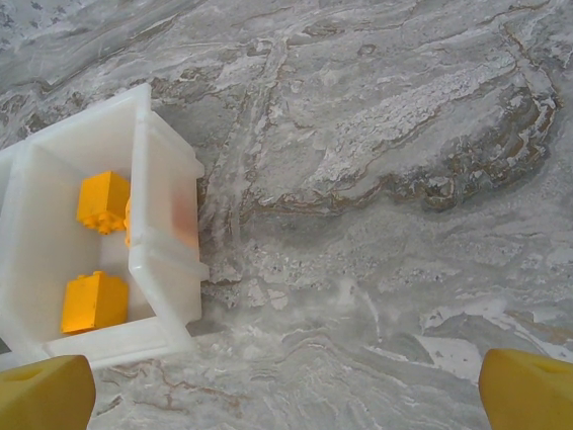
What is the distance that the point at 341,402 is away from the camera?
0.733ft

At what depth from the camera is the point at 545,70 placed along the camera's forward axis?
254 millimetres

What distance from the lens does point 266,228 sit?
28.8 centimetres

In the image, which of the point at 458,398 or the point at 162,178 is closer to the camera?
the point at 458,398

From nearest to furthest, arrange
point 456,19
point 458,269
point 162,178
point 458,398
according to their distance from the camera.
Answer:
1. point 458,398
2. point 458,269
3. point 162,178
4. point 456,19

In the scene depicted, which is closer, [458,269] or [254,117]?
[458,269]

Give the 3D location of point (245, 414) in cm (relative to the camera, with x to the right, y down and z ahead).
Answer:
(-2.5, 12.4, 24.1)

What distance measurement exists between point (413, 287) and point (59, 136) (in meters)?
0.282

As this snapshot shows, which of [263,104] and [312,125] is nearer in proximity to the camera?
[312,125]

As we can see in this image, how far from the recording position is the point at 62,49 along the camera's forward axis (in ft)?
1.698

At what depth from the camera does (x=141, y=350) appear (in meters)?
0.252

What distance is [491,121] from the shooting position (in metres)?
0.254

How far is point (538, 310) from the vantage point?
20.5cm

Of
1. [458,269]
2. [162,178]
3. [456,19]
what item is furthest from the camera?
[456,19]

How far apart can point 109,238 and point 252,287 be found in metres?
0.149

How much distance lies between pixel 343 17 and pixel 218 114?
0.448 feet

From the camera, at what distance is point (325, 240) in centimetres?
26.7

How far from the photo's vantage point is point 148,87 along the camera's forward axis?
0.281 m

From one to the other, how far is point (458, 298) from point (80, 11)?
591mm

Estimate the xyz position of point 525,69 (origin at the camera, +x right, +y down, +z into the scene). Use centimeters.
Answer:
(15.6, -9.5, 25.9)

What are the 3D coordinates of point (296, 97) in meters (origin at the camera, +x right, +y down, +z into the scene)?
(0.008, -0.096, 0.326)

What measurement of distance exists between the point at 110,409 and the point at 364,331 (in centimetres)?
19.3

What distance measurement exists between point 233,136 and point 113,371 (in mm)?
208
